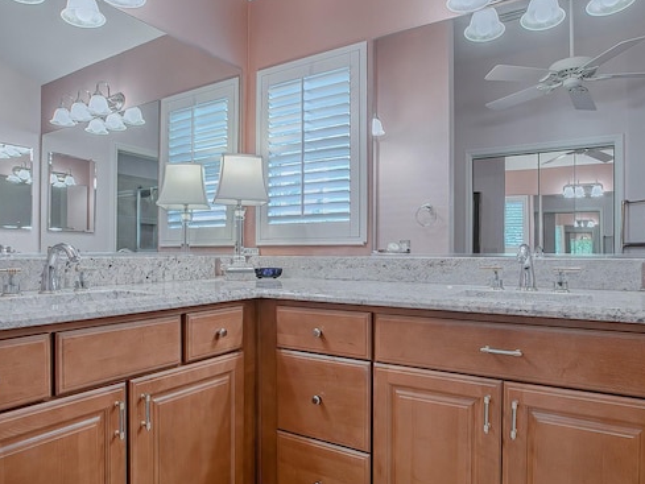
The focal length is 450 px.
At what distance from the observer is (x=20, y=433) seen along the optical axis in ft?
3.25

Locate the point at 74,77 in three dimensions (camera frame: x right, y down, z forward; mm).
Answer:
(-995, -657, 1864)

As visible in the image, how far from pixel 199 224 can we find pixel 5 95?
39.6 inches

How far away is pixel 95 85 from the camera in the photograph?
195 centimetres

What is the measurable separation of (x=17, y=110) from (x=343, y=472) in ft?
5.66

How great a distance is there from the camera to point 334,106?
2389mm

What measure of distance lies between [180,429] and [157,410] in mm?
114

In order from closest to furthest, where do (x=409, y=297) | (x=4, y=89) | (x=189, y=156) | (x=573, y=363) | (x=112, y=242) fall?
1. (x=573, y=363)
2. (x=409, y=297)
3. (x=4, y=89)
4. (x=112, y=242)
5. (x=189, y=156)

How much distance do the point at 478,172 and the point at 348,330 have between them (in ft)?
3.13

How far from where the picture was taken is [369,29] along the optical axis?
2317mm

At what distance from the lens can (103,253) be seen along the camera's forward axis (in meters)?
1.92

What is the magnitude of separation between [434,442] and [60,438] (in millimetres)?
1001

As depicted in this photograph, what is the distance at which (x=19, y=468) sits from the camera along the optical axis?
985 millimetres

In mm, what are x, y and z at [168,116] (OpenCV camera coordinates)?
(-764, -616, 2284)

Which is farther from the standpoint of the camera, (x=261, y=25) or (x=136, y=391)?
(x=261, y=25)

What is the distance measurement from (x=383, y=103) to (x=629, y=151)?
1.07 meters

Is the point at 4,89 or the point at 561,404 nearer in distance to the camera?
the point at 561,404

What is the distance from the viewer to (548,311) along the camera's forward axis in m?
1.14

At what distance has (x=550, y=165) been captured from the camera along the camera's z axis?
1.79 meters

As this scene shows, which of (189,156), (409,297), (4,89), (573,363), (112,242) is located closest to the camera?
(573,363)

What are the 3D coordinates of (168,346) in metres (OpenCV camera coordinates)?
(-0.47, 0.32, 1.35)

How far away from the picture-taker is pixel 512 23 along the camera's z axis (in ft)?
6.35

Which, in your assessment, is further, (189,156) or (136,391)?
(189,156)
